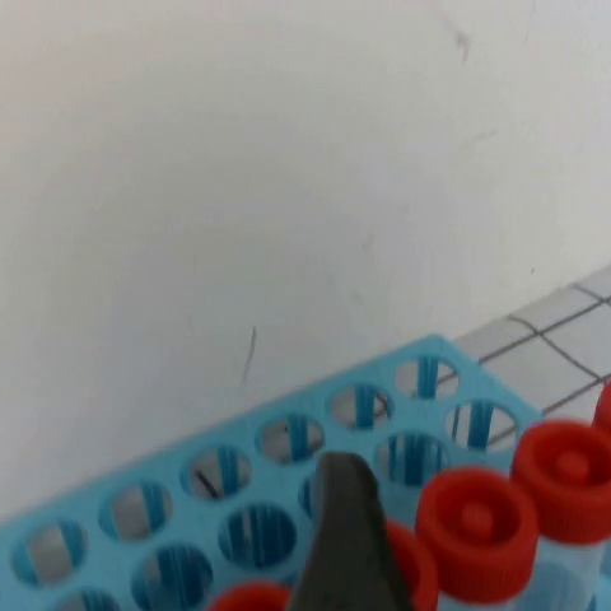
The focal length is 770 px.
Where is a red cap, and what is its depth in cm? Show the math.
Pixel: (476, 521)
Endpoints: (416, 535), (537, 535)
Size in pixels = 537 - 416 = 121 px
Real size ≈ 2.8 cm
Distance from the camera = focal length * real size / size in pixels = 770 * 2.8 / 121 = 17.8 cm
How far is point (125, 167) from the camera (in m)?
0.281
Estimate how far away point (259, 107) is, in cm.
29.6
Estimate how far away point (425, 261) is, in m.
0.384
